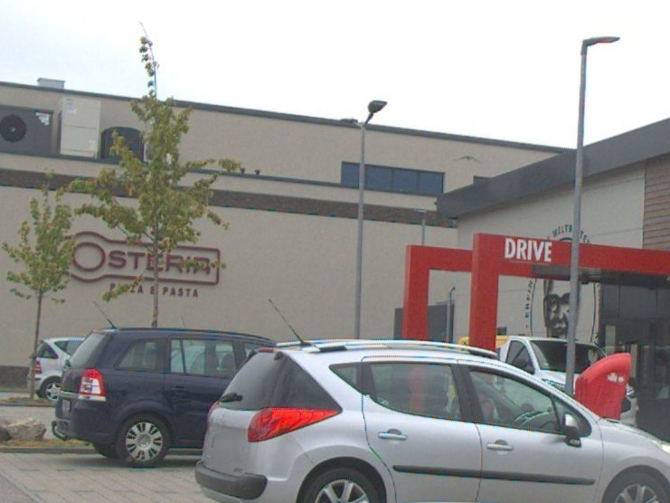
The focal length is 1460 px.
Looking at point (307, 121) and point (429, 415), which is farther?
point (307, 121)

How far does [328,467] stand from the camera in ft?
35.0

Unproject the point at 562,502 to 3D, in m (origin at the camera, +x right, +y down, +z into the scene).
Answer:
(1.77, 1.87, 11.25)

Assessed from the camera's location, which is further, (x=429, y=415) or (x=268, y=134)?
(x=268, y=134)

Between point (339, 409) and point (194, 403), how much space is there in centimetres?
741

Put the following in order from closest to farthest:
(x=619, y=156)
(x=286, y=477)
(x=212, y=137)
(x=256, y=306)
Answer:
(x=286, y=477) < (x=619, y=156) < (x=256, y=306) < (x=212, y=137)

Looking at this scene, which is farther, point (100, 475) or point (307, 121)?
point (307, 121)

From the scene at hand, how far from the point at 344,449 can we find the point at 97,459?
888cm

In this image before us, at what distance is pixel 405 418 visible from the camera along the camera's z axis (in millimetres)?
10834

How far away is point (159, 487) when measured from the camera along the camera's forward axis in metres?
15.4

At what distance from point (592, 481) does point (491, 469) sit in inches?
35.2

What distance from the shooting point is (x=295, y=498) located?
10534 millimetres

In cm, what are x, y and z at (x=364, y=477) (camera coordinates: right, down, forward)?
(22, 158, 1076)

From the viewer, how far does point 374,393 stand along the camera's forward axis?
1084 cm

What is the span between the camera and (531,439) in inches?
440

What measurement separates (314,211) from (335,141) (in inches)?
189

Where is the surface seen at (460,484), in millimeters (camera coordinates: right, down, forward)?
(941, 1674, 10943)

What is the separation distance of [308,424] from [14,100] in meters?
41.2

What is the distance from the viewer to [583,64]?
21.3 metres

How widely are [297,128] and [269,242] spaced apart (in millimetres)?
5840

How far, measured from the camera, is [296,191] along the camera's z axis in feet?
162

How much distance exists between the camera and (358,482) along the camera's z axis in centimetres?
1073

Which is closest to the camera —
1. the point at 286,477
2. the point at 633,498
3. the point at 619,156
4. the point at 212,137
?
the point at 286,477
